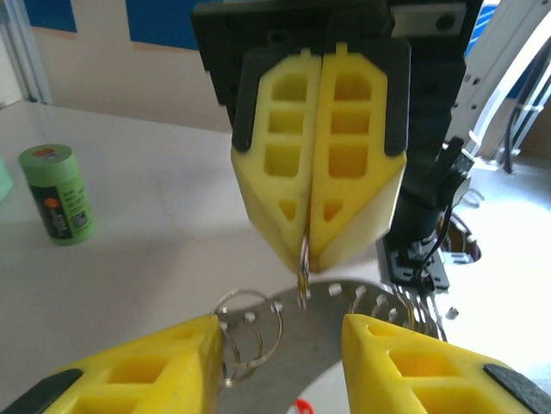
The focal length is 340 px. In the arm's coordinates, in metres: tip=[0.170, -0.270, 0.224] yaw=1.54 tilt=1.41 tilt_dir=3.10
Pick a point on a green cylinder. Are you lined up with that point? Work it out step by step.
Green cylinder: at (50, 166)
Where the gripper would land if lowered vertically: (276, 365)
Error right in the image ≈ -0.220 m
Error up in the image ≈ 0.239 m
Image right, in the arm's axes = (cos(yaw), sin(yaw)) = (cos(1.54), sin(1.54)) = (0.031, 1.000)
Image up, in the arm's axes = (-sin(yaw), cos(yaw)) = (-1.000, 0.031)
Move = error right × image right + error up × image up = -0.220 × (0.031, 1.000) + 0.239 × (-1.000, 0.031) = (-0.246, -0.213) m
Goal = tip + move = (0.170, -0.270) + (-0.246, -0.213) = (-0.076, -0.483) m
Length of the move = √((-0.246)² + (-0.213)²) = 0.325 m
Lined up (within 0.02 m)? 0.325 ≥ 0.02, so no
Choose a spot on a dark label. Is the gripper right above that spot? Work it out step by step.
Dark label: at (46, 196)
Where the gripper would land if lowered vertically: (276, 365)
Error right in the image ≈ -0.231 m
Error up in the image ≈ 0.234 m
Image right, in the arm's axes = (cos(yaw), sin(yaw)) = (cos(1.54), sin(1.54)) = (0.031, 1.000)
Image up, in the arm's axes = (-sin(yaw), cos(yaw)) = (-1.000, 0.031)
Move = error right × image right + error up × image up = -0.231 × (0.031, 1.000) + 0.234 × (-1.000, 0.031) = (-0.241, -0.224) m
Goal = tip + move = (0.170, -0.270) + (-0.241, -0.224) = (-0.071, -0.494) m
Length of the move = √((-0.241)² + (-0.224)²) = 0.329 m
Lined up (within 0.02 m)? 0.329 ≥ 0.02, so no
